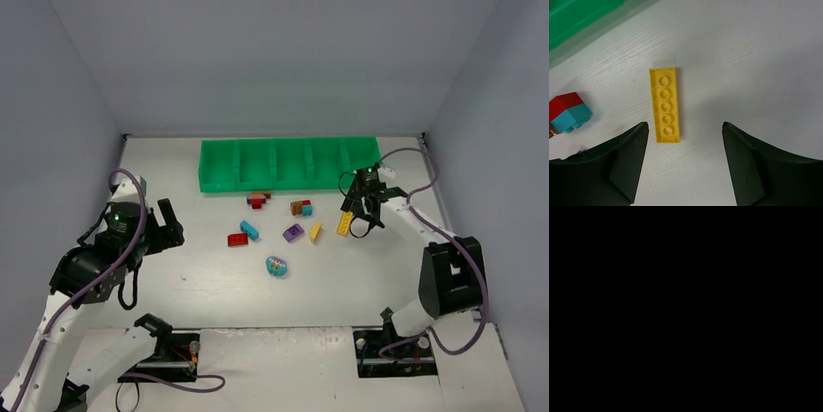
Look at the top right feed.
For the yellow plate near (665, 104), what's the left/right correction for the gripper? Left 1.0 in
Tell me how far into the scene the yellow plate near (665, 104) sits, measured from the camera. 8.2 in
